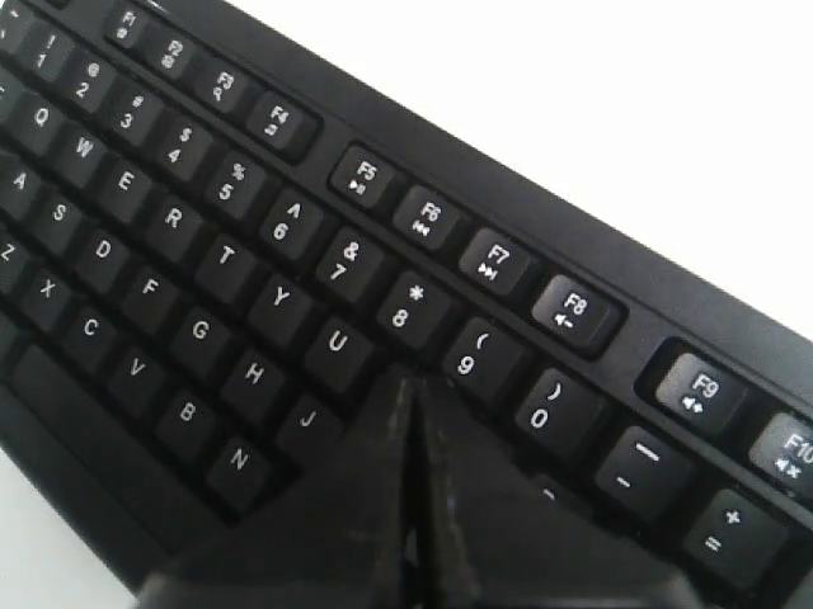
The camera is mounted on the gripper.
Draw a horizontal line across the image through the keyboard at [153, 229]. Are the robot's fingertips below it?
Yes.
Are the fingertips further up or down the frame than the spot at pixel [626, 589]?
Up.
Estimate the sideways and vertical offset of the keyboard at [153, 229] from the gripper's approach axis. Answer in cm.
7 cm left; 3 cm up.
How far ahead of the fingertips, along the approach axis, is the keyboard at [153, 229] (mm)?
61 mm.
